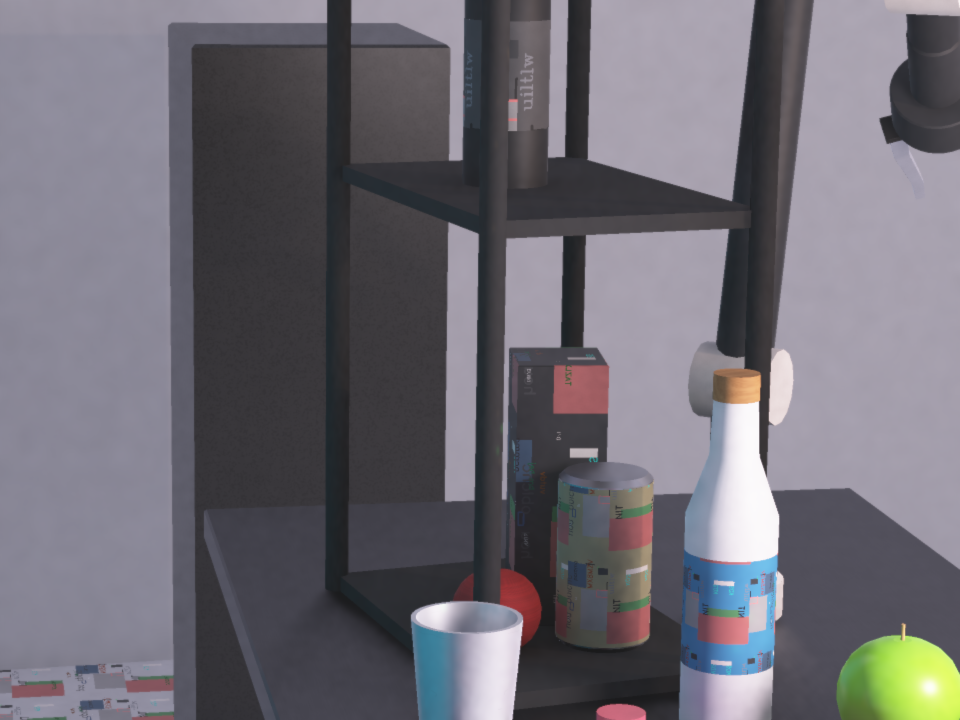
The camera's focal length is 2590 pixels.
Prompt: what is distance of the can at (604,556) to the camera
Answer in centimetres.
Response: 177 cm from the camera.

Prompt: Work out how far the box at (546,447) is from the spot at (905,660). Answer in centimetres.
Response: The distance is about 34 cm.

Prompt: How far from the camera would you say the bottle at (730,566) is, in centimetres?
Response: The bottle at (730,566) sits about 164 cm away.

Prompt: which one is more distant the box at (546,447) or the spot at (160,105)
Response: The spot at (160,105) lies farther out.

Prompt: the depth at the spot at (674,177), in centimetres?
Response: Its depth is about 424 cm.

